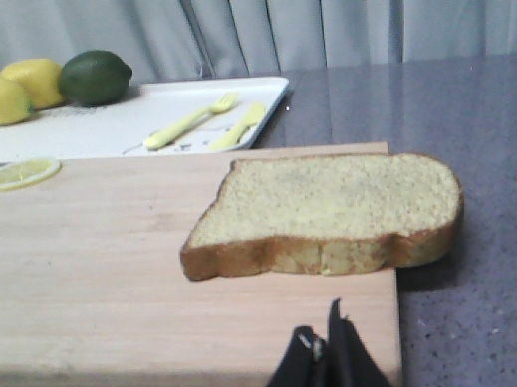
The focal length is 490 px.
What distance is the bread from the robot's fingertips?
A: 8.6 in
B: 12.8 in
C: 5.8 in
C
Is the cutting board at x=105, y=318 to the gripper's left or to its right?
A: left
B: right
A
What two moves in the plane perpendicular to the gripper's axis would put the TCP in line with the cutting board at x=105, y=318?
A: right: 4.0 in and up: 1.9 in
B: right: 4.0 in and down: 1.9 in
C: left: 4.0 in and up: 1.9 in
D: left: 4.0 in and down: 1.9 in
D
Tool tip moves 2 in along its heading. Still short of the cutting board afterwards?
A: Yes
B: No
A
